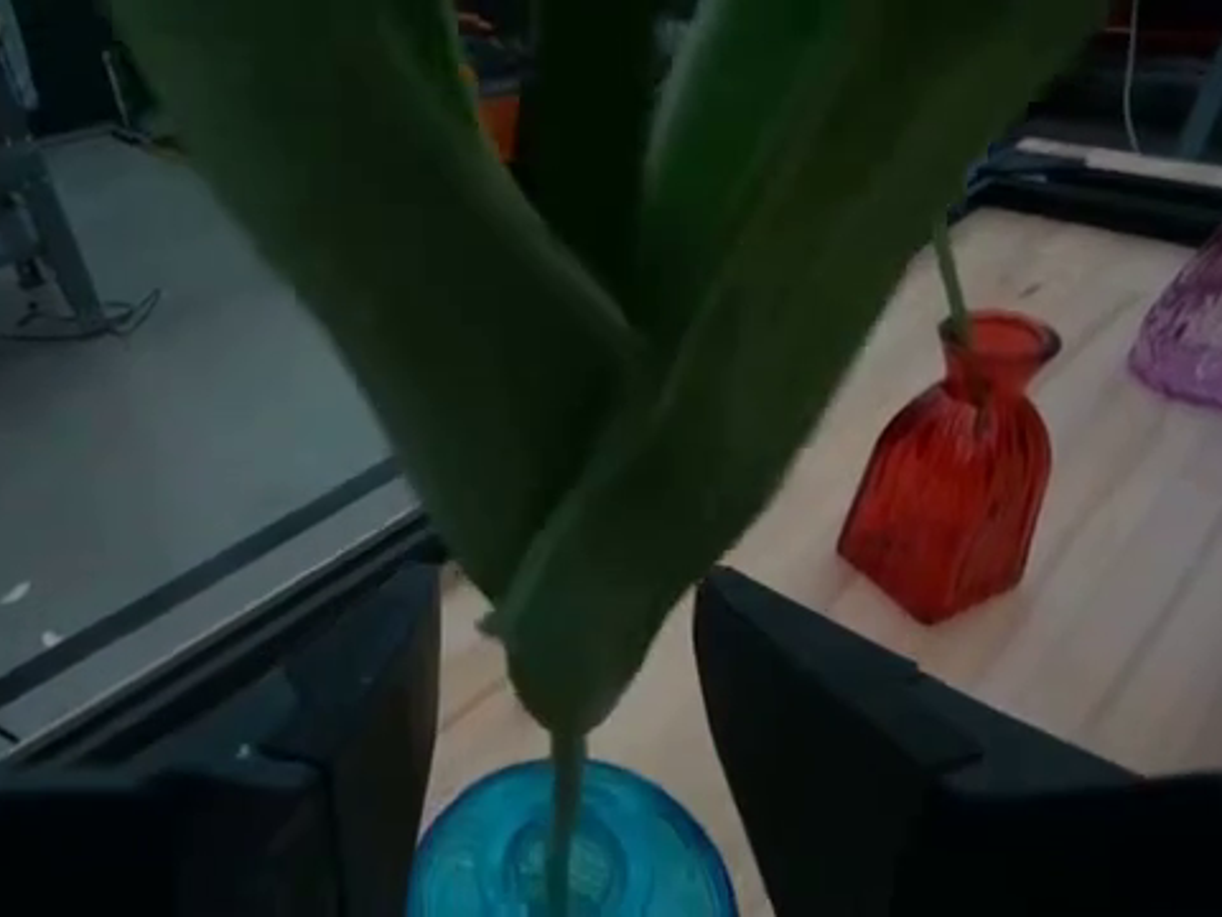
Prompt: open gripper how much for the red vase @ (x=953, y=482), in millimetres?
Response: 60 mm

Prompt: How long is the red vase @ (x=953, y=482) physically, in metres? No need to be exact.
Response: 0.12 m

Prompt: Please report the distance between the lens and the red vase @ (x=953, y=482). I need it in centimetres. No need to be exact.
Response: 30 cm

